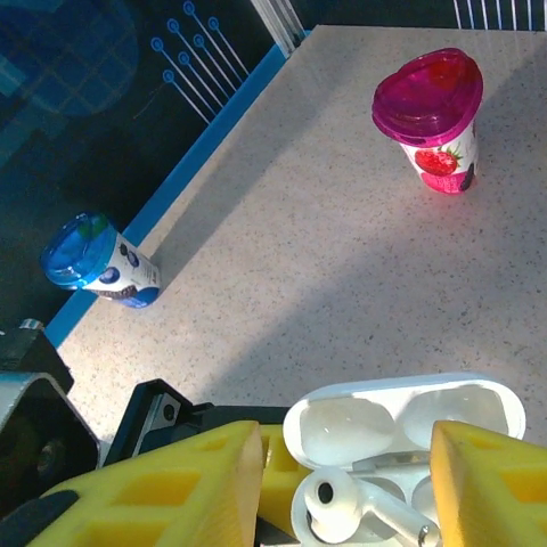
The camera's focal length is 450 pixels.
(1) To reach where the lid at [424, 103] sits, must the white earbud at [339, 498] move closer to the camera or farther from the camera?
Solution: farther
(2) To bring the white earbud at [339, 498] to the lid at [424, 103], is the motion to the right or to the left in the image?
Solution: right
(3) With respect to the picture, does the lid at [424, 103] head down or up to reach the white earbud at [339, 498]?
Solution: down
(4) From what you can see, is the lid at [424, 103] too wide to fit between fingers opened to 6.2 cm? (Y/N)
Solution: Y.
